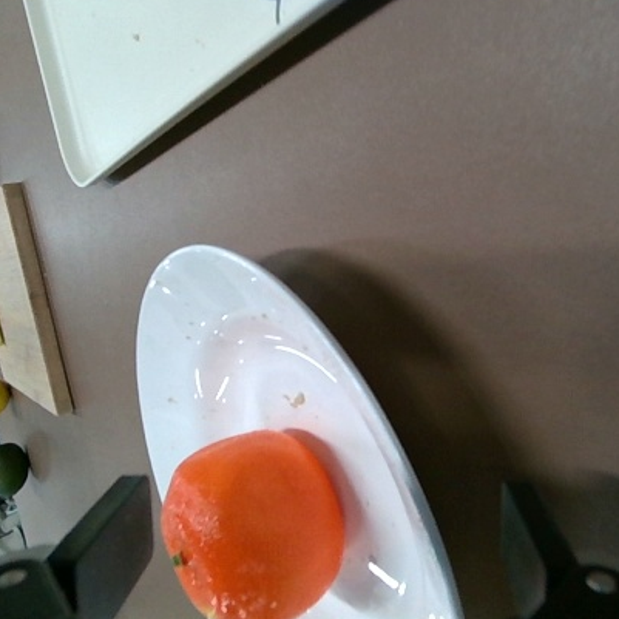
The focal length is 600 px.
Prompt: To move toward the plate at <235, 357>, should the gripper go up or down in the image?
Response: up

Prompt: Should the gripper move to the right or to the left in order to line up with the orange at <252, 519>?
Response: left

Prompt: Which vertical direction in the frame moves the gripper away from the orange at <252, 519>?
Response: up

